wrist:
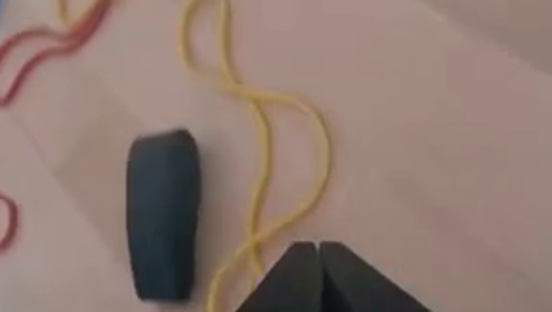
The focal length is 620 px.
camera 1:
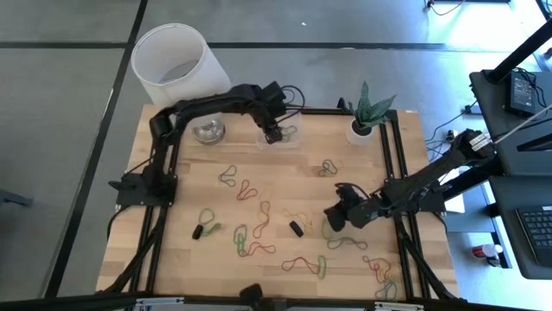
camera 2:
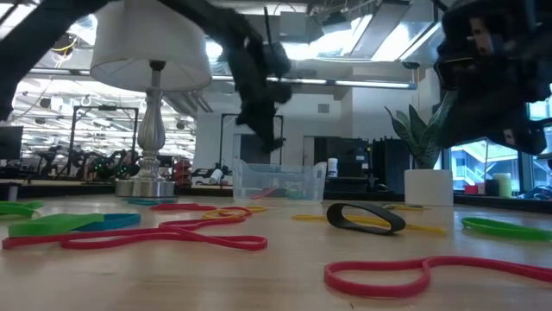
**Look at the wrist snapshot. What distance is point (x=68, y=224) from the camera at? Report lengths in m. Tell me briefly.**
Somewhere near 0.263 metres.

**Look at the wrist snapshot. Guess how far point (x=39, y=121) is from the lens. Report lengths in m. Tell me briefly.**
Close to 0.288 metres.

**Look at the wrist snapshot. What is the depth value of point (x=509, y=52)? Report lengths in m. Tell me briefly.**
It's roughly 0.178 metres from the lens.

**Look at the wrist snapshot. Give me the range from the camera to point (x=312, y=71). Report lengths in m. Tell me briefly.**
The depth is 0.212 metres.

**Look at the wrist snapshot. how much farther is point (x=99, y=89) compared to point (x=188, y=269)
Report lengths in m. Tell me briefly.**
0.051 metres behind.

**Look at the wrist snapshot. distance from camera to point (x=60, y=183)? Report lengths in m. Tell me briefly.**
Roughly 0.271 metres from the viewpoint.

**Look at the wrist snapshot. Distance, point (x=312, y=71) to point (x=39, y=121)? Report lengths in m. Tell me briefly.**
I get 0.145 metres.

